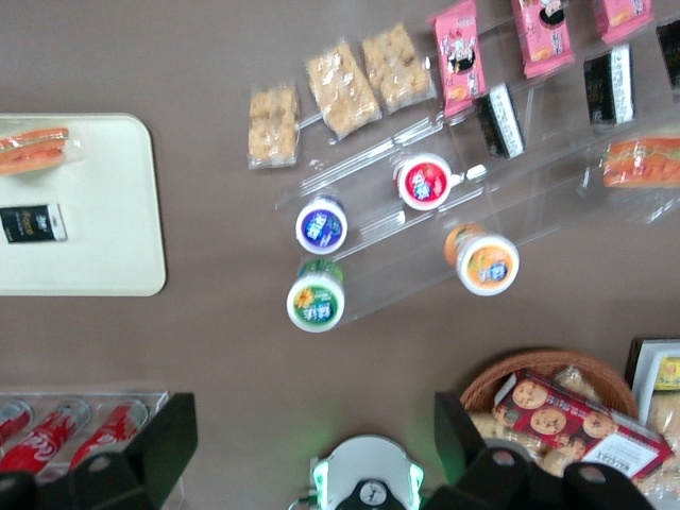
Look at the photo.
Could you estimate how far the surface at <369, 148> is from the camera?
1: 30.5 centimetres
2: 58.1 centimetres
3: 211.0 centimetres
4: 110.7 centimetres
2: 58.1 centimetres
From where this photo was taken, how far away is the surface at <290, 248>?
1: 27.9 centimetres
2: 41.6 centimetres
3: 62.0 centimetres
4: 92.5 centimetres
3: 62.0 centimetres
Work out which of the surface at <613, 159> and the surface at <456, 205> is closer to the camera.
1: the surface at <613, 159>
2: the surface at <456, 205>
1: the surface at <613, 159>
How far off is the surface at <456, 205> from the surface at <154, 164>?
1: 44.4 centimetres
2: 87.4 centimetres
1: 44.4 centimetres
